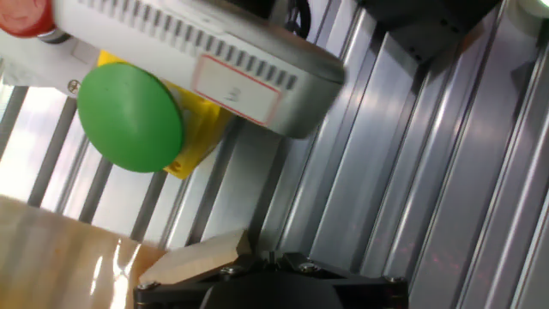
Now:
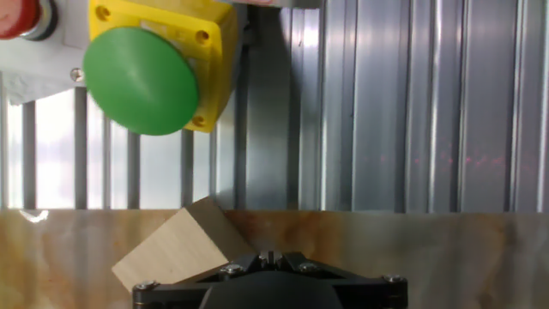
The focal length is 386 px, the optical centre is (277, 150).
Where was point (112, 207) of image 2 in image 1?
[65, 215]
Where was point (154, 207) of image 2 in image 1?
[106, 228]
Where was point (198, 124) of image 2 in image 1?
[174, 168]
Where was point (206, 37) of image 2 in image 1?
hidden
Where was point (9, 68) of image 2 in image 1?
[11, 59]
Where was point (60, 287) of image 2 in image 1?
out of view
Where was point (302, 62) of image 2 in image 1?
hidden
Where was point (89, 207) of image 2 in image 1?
[42, 207]
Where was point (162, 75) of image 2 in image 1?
[154, 119]
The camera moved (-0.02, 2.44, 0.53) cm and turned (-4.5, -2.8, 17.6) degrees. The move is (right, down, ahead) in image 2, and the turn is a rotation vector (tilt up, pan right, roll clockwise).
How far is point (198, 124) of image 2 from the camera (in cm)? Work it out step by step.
Same point in image 1: (174, 168)
Lens distortion: small
Corrected for the turn = (174, 168) rotated by (4.5, 2.8, -17.6) degrees = (199, 165)
Parallax in y = 165 - 124 = 41 px
Pixels from centre = 165 - 150 = 15 px
Depth = (focal length × move down - pixels from centre × move ahead) / parallax = (386 × 2.44 - 15 × 0.53) / 41 = (941.84 - 7.95) / 41 = 933.89 / 41 = 22.8 cm
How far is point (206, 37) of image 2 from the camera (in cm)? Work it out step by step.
Same point in image 1: hidden, so can't triangulate
Depth ≈ 20.2 cm
